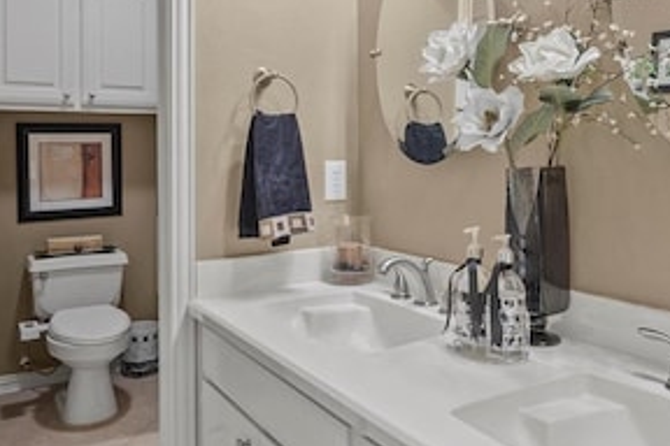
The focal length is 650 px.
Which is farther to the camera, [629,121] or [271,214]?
[271,214]

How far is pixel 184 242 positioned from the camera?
1853 millimetres

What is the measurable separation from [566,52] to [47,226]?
10.0 feet

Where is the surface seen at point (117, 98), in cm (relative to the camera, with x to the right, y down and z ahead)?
(-111, -65, 330)

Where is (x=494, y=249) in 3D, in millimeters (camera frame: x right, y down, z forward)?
(401, 59, 1623)

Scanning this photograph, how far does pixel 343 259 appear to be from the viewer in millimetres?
1996

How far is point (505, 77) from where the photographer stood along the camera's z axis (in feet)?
5.09

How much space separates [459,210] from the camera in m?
1.71

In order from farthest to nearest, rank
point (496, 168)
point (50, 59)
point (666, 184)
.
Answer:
point (50, 59)
point (496, 168)
point (666, 184)

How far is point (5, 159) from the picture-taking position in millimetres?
3369

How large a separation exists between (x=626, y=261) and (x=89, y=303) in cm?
282

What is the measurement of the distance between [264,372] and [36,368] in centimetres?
255

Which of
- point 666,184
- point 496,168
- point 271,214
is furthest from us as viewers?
point 271,214

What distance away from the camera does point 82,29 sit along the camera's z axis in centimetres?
318

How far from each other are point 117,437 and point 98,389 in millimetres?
258

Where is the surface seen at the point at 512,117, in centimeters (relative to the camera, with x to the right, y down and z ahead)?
(36, -22, 129)

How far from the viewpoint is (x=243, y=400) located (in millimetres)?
1573

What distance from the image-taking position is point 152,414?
3.16m

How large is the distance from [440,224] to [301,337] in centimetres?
55

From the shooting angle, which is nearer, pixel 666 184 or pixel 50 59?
pixel 666 184

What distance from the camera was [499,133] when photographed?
1.29 metres

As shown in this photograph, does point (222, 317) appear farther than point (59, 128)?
No

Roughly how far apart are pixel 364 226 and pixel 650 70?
1037 mm
